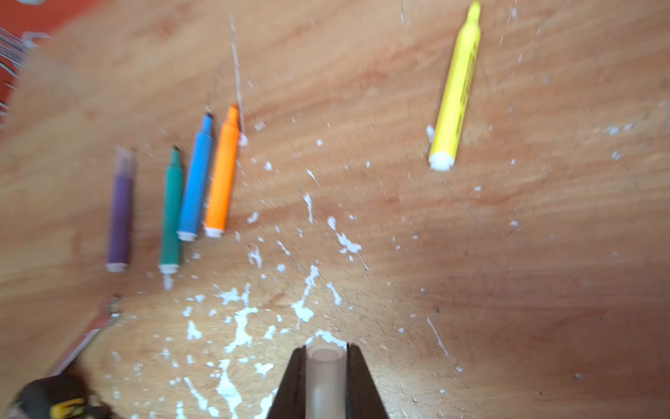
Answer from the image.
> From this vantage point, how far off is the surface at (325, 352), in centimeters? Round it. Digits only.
9
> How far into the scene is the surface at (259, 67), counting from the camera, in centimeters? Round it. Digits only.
27
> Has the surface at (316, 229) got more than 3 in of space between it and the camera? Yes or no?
yes
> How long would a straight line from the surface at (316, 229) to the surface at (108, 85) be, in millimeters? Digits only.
403
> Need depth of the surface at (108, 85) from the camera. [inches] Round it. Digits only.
15
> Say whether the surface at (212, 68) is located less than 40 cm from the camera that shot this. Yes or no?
yes
